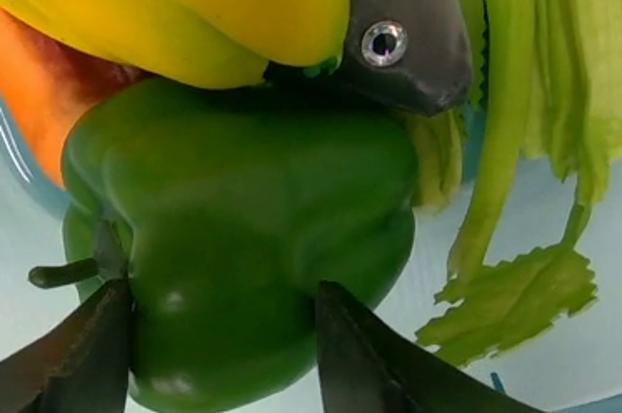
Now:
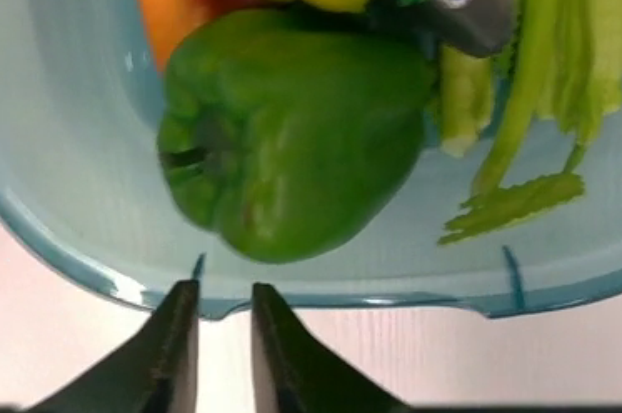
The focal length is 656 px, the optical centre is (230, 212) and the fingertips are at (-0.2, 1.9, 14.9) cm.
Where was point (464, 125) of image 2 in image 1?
[430, 191]
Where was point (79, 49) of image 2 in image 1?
out of view
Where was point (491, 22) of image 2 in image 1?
[440, 72]
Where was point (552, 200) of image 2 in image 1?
[553, 308]
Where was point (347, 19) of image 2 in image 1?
[252, 92]
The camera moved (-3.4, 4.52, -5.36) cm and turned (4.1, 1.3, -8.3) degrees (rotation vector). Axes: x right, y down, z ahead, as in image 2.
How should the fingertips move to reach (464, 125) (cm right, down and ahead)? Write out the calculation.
Match in image 1: (430, 191)
Lens distortion: small
Corrected for the turn = (430, 191) rotated by (-4.1, -1.3, 8.3) degrees = (412, 266)
Disparity in y = 266 - 125 = 141 px
Pixels from centre = 266 - 212 = 54 px
Depth = (focal length · move down - pixels from centre · move ahead) / disparity = (656 · 4.52 - 54 · (-5.36)) / 141 = (2965.12 - (-289.44)) / 141 = 3254.56 / 141 = 23.1 cm
Right of the camera = (x - centre x) · depth / focal length = (464 - 230) · 23.1 / 656 = 8.2 cm
Down from the camera = (y - centre y) · depth / focal length = (125 - 212) · 23.1 / 656 = -3.1 cm
From the fingertips = (right, down, depth) - fingertips = (8.2, -3.1, 23.1) - (-0.2, 1.9, 14.9) = (8.4, -5.0, 8.2) cm
Between the fingers? no
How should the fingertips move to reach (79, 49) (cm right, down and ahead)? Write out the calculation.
Match in image 1: out of view, so can't triangulate
Depth by eye ≈ 27.8 cm
Right of the camera = (x - centre x) · depth / focal length = (79 - 230) · 27.8 / 656 = -6.4 cm
Down from the camera = (y - centre y) · depth / focal length = (49 - 212) · 27.8 / 656 = -6.9 cm
From the fingertips = (right, down, depth) - fingertips = (-6.4, -6.9, 27.8) - (-0.2, 1.9, 14.9) = (-6.2, -8.8, 12.9) cm
Between the fingers? no
